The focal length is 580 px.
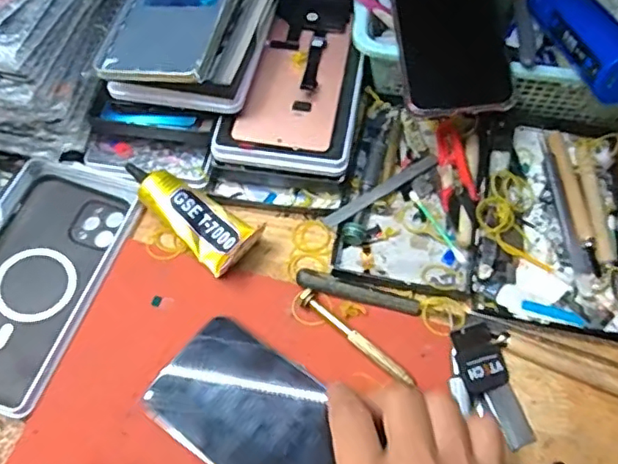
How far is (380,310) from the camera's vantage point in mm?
392

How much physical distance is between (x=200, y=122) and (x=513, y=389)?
29.0 centimetres

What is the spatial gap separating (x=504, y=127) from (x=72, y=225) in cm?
34.1

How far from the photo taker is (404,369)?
369 millimetres

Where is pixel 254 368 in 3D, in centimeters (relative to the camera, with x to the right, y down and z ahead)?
(-3.5, 8.7, 36.8)

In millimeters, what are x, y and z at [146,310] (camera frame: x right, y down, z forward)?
(-112, 54, 397)

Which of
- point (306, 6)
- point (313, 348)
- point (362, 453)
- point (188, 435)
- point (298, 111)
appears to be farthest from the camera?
point (306, 6)

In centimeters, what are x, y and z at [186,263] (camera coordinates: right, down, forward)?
(-8.8, 2.3, 41.6)

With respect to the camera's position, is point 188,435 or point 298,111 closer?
point 188,435

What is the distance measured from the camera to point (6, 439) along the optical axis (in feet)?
1.17

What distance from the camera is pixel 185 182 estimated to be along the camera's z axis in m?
0.44

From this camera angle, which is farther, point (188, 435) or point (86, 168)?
point (86, 168)

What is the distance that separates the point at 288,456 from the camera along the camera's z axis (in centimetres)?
33.7

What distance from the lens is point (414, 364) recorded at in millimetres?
373

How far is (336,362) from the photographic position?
1.232 feet

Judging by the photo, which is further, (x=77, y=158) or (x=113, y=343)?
(x=77, y=158)

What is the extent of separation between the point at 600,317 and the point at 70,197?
391 mm

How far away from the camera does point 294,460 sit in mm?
336

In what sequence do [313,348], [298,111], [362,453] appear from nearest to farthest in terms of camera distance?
1. [362,453]
2. [313,348]
3. [298,111]

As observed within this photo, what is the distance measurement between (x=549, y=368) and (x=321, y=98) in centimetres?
24.9

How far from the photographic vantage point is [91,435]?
355 mm

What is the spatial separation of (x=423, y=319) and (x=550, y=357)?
0.275ft

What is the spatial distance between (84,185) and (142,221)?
57 mm
